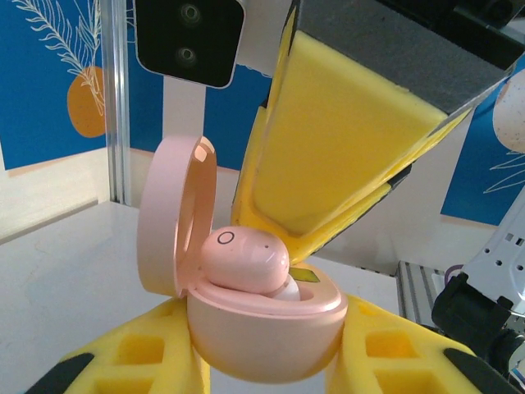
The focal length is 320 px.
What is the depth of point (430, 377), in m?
0.061
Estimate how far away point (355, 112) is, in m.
0.061
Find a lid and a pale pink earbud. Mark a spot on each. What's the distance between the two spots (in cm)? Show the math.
Lid: at (175, 213), depth ≈ 7.3 cm
Pale pink earbud: at (244, 258), depth ≈ 7.5 cm
Offset across the image ≈ 1.9 cm
Depth offset = 7.5 − 7.3 = 0.2 cm
Straight-line distance = √(offset across the image² + depth offset²) = √(1.9² + 0.2²) = 1.9 cm
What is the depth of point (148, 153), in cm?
82.6
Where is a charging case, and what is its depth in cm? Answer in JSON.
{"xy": [254, 336], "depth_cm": 6.9}
